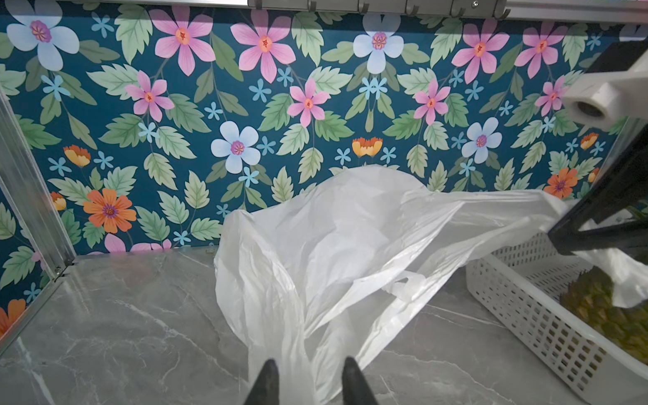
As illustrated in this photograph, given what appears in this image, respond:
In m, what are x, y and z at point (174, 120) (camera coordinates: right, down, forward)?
(-0.258, -0.131, 0.474)

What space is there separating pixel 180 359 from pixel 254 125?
0.360 meters

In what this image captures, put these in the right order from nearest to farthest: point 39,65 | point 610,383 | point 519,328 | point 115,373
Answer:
point 610,383 → point 115,373 → point 519,328 → point 39,65

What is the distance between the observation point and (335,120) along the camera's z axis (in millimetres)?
525

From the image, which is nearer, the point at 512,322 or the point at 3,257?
the point at 512,322

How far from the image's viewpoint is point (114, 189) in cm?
50.1

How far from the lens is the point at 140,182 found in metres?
0.506

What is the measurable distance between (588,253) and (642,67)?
0.119 m

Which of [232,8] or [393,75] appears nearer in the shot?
[232,8]

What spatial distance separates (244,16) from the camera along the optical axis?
1.408 feet

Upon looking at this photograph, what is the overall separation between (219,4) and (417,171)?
1.469ft

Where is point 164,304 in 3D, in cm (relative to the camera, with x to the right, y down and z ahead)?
(-24.6, 14.8, 41.4)

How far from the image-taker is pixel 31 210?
1.518ft

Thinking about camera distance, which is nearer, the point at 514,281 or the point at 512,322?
the point at 514,281

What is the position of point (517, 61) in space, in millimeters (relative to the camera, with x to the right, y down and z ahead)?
(355, -243, 537)

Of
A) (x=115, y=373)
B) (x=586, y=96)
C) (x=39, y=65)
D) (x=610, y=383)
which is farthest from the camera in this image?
(x=39, y=65)

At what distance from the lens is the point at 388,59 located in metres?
0.494

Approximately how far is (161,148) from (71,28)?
190 mm

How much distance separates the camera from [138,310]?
403 millimetres

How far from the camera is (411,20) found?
18.69 inches

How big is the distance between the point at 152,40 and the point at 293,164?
0.286 metres

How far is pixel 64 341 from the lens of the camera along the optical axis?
0.352 meters

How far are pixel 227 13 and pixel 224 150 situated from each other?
20.1 centimetres
